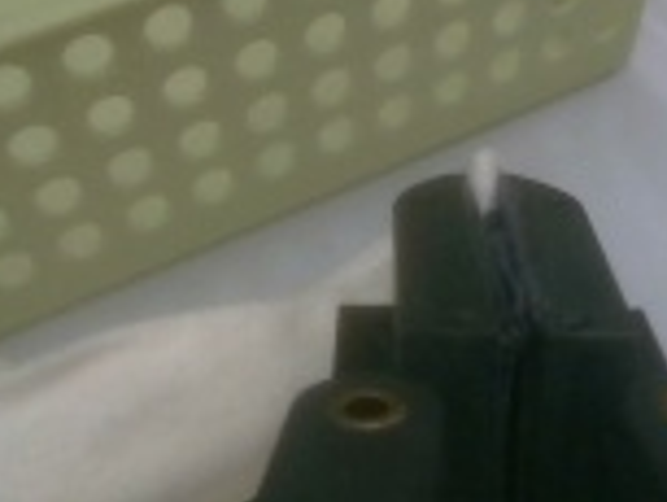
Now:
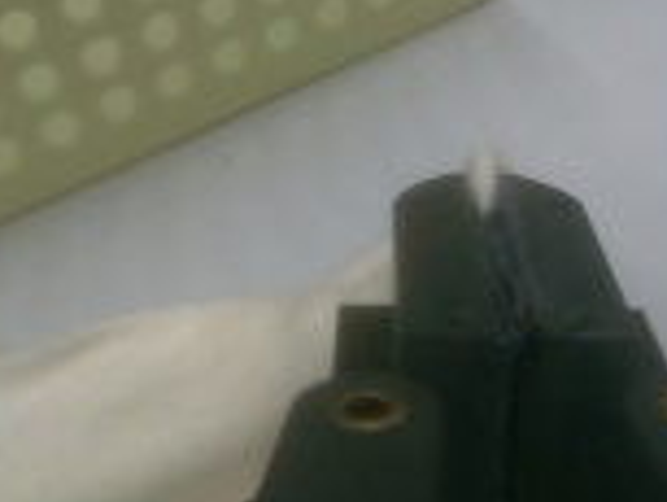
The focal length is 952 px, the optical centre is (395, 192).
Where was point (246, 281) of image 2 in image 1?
hidden
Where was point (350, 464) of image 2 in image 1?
on the gripper
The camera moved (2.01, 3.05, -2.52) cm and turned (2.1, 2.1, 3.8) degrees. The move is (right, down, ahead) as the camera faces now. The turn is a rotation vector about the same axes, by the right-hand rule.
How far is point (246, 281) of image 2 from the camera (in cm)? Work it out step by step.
In image 1: hidden, so can't triangulate
Depth ≈ 22.1 cm
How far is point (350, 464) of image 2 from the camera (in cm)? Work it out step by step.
In image 1: it moves with the camera, so can't triangulate
Depth ≈ 6.5 cm
